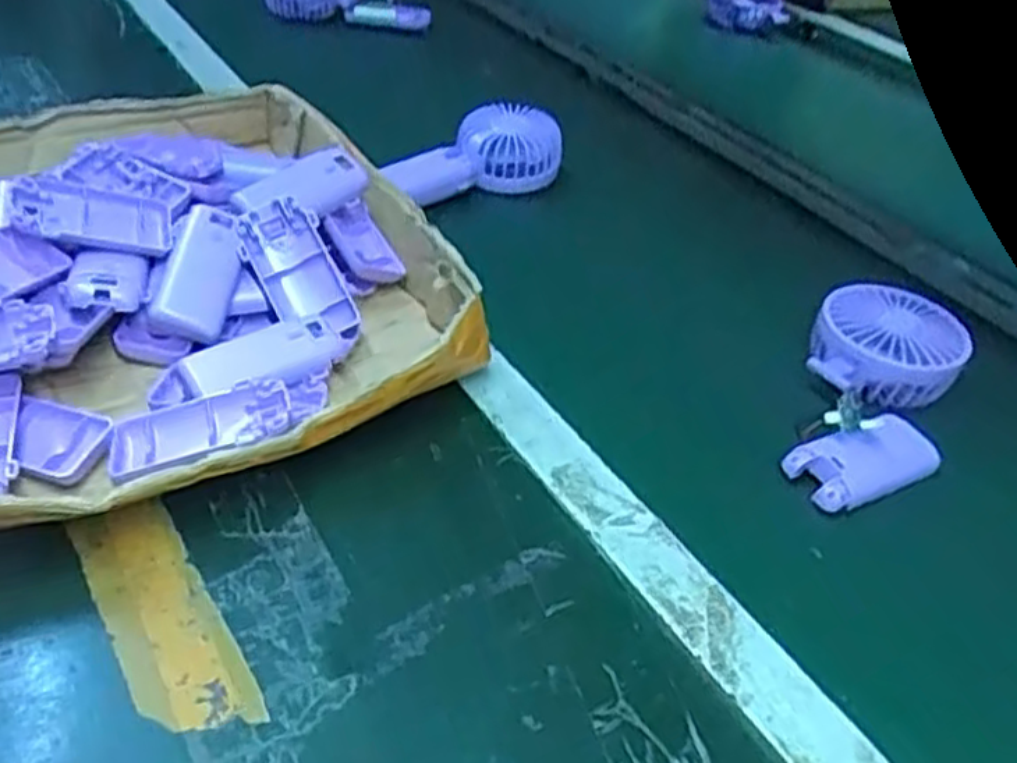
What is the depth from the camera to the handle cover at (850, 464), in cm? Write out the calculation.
Opposite edges: (788, 479), (919, 430)
Physical size across the line of sight ≈ 8.0 cm
Size in the image = √((919 - 788)² + (479 - 430)²) = 140 px
Focal length ≈ 930 px
Depth = focal length × physical size / size in the image = 930 × 8.0 / 140 = 53.1 cm
